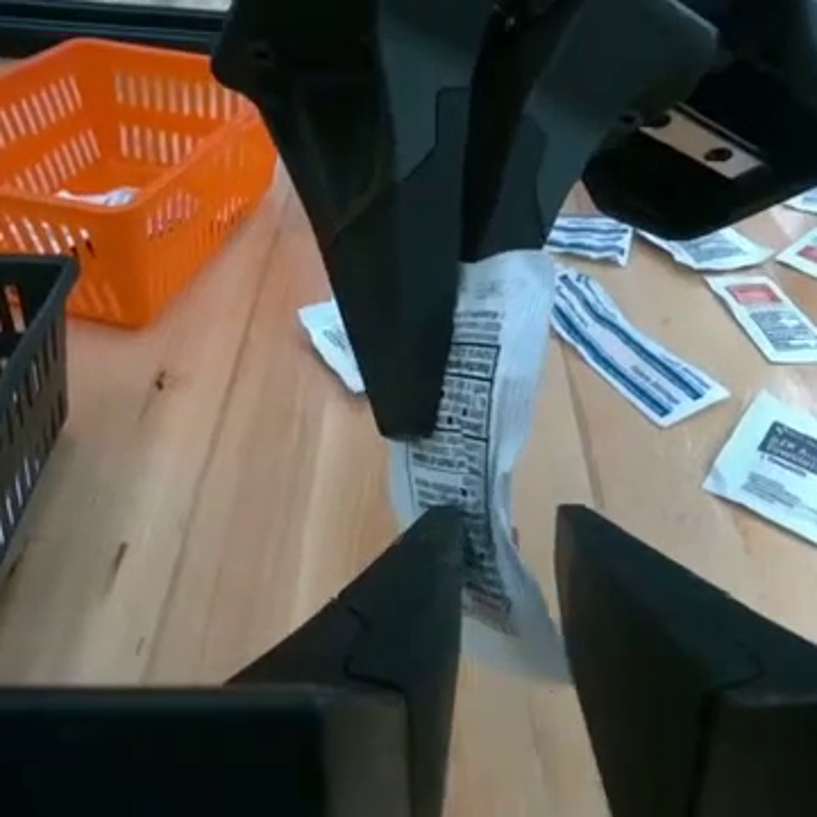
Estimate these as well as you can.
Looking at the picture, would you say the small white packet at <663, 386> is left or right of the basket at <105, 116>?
right

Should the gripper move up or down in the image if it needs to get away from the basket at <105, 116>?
down

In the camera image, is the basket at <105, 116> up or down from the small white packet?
up

